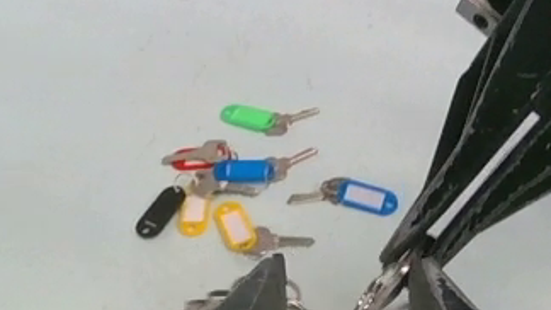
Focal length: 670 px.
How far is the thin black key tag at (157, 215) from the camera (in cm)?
51.0
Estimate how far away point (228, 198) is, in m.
0.518
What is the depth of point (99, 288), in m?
0.464
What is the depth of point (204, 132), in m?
0.561
